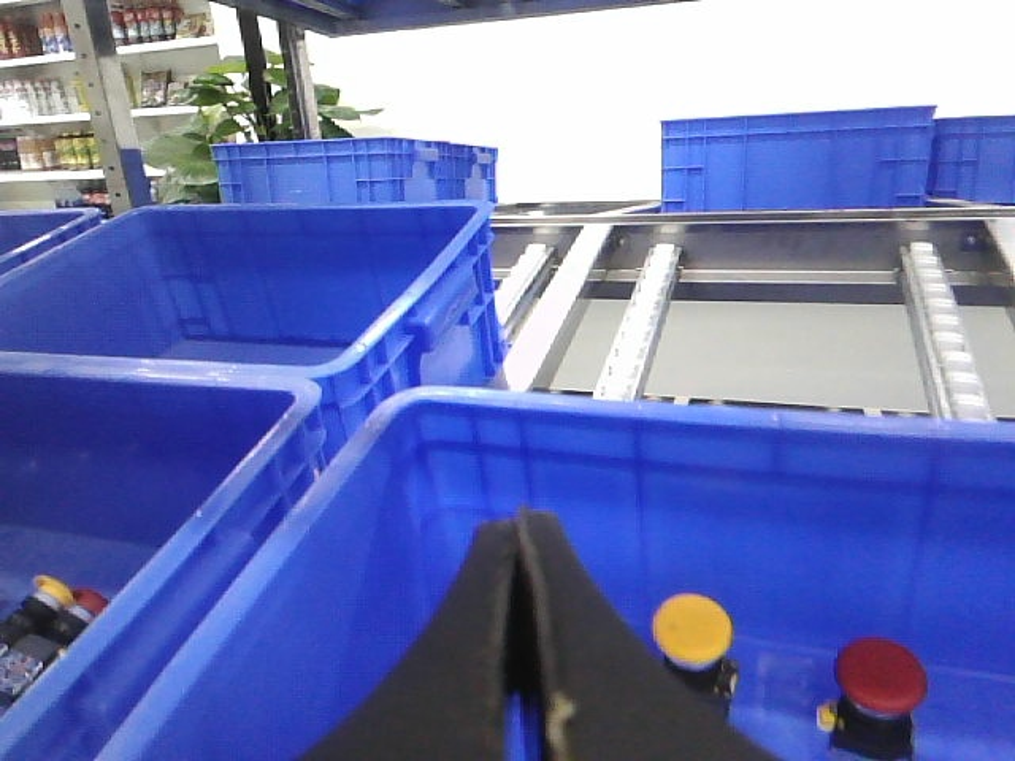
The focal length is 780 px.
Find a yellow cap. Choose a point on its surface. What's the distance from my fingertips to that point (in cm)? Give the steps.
Where the fingertips would meet: at (522, 576), depth ~ 11.7 cm
Yellow cap: at (692, 627), depth ~ 38.5 cm
Ahead = object depth - fingertip depth = 38.5 - 11.7 = 26.8 cm
Right of the fingertips ~ 9.0 cm
Down from the fingertips ~ 9.8 cm
Total distance = sqrt(ahead**2 + right**2 + down**2) = sqrt(26.8**2 + 9.0**2 + 9.8**2) = 29.9 cm
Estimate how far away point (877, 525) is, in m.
0.393
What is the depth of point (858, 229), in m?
0.995
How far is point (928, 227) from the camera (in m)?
0.968
